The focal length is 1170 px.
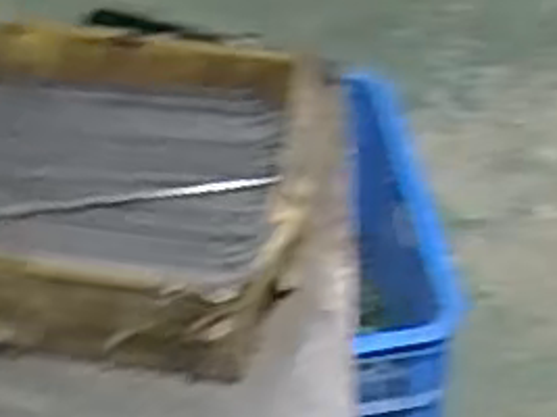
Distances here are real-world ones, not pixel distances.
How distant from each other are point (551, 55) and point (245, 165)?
1313mm

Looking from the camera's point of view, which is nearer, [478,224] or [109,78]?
[109,78]

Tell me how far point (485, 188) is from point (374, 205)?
30.6cm

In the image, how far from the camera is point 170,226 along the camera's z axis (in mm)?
596

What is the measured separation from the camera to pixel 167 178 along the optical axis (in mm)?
614

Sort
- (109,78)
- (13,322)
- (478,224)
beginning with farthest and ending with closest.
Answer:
1. (478,224)
2. (109,78)
3. (13,322)

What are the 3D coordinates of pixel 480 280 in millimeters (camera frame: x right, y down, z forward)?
(257, 91, 1475)

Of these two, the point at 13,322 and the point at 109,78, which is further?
the point at 109,78

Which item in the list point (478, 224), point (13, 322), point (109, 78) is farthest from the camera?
point (478, 224)

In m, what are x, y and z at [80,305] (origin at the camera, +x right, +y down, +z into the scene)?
(-0.091, 0.044, 0.550)

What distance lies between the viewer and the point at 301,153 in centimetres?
58.0

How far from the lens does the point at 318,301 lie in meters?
0.616

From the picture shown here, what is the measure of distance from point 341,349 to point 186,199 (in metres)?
0.110

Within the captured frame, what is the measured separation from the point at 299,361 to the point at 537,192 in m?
1.082

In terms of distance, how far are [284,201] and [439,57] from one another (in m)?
1.271

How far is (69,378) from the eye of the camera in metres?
0.586

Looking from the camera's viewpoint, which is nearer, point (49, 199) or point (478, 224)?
point (49, 199)

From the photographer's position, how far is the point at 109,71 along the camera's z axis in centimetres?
65.4

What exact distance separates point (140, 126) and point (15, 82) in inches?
3.31

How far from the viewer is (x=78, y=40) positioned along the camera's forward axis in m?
0.649

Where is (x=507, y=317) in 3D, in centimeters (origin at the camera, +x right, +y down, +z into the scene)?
(28.7, 13.7, 145.6)

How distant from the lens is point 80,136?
2.107ft

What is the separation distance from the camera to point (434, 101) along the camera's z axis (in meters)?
1.743
